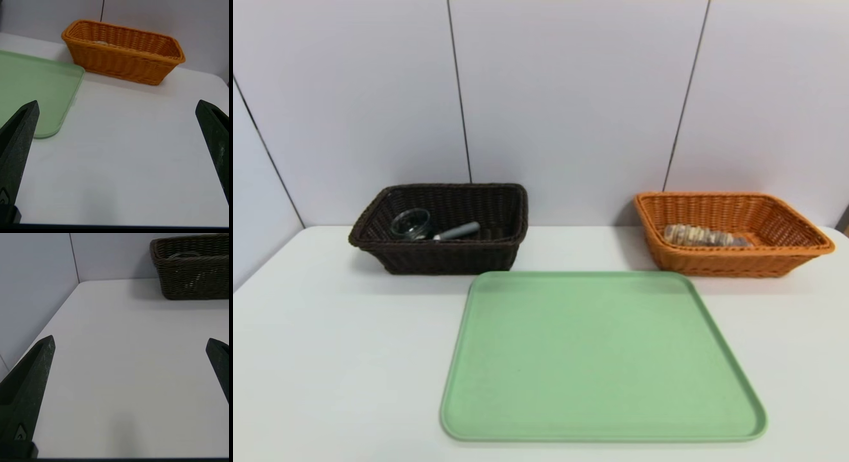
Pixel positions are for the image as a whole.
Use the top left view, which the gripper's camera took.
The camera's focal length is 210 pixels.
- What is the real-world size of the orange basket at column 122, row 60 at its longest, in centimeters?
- about 26.8 centimeters
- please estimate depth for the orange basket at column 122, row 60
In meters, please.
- about 0.477 meters
